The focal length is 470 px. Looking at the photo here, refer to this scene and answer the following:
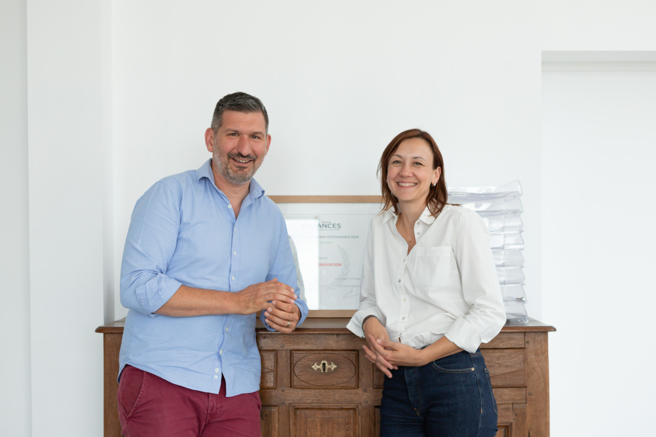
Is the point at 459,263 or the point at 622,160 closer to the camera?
the point at 459,263

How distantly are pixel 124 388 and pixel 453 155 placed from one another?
1.80 meters

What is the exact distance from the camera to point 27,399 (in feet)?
7.86

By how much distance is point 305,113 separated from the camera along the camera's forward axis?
95.2 inches

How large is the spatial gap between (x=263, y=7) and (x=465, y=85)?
111 cm

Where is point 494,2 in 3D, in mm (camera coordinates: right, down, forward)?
(849, -1106, 2426)

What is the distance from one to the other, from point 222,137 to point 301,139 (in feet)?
2.36

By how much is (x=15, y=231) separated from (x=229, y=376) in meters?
1.56

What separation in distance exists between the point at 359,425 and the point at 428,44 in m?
1.85

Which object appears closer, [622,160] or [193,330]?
[193,330]

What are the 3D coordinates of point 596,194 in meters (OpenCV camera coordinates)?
(1.50, -0.14, 2.64)

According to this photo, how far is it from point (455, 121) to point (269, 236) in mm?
1188

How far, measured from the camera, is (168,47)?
2.41 metres

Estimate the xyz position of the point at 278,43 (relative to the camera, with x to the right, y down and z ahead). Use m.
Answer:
(-0.26, -0.90, 2.42)

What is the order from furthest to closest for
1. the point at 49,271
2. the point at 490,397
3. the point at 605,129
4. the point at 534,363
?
the point at 605,129, the point at 49,271, the point at 534,363, the point at 490,397

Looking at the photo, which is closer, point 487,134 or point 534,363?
point 534,363

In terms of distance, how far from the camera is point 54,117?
2.29 m

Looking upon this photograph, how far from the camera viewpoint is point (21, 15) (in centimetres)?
245

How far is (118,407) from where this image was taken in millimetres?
1605

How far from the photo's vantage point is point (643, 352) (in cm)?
260

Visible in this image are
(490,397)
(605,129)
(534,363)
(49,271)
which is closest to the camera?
(490,397)

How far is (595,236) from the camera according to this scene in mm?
2639

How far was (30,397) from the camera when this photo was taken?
2.40 metres
